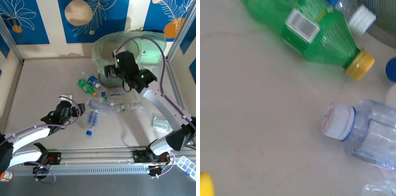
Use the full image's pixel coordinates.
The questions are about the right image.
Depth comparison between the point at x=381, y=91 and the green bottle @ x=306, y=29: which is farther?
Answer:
the point at x=381, y=91
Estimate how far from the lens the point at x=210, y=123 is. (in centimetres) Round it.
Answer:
19 centimetres
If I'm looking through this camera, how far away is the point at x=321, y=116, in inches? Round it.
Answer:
9 inches
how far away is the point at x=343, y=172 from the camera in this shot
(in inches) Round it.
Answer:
8 inches
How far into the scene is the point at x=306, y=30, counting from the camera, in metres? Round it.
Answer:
0.21 metres
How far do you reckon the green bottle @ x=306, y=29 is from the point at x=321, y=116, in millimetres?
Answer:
88 millimetres
